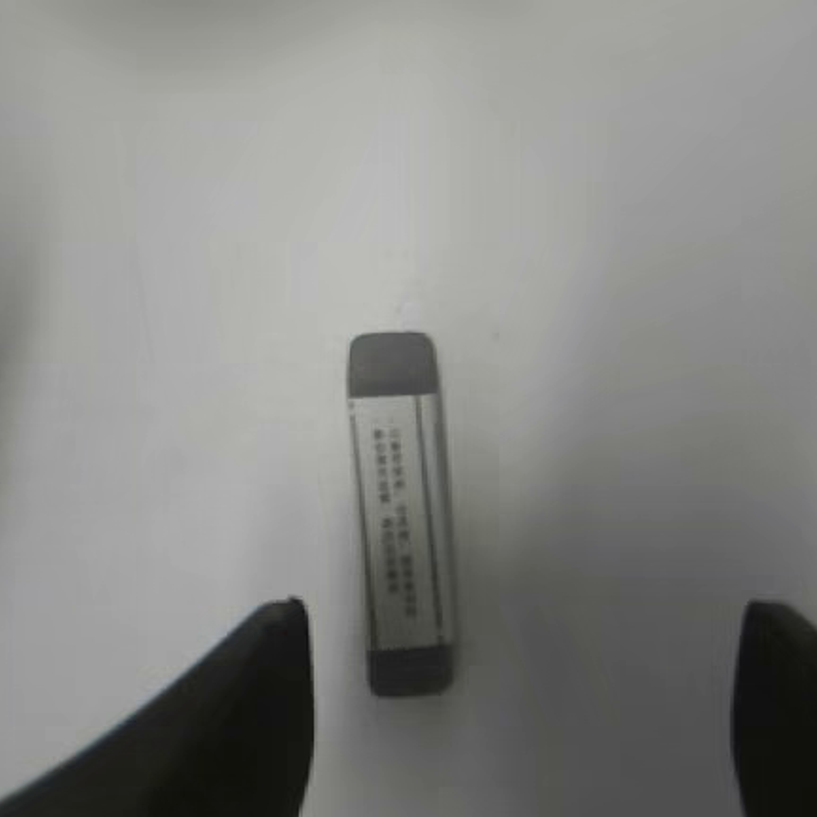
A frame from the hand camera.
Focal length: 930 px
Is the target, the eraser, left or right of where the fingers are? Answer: Left
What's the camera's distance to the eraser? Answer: About 6.5 inches
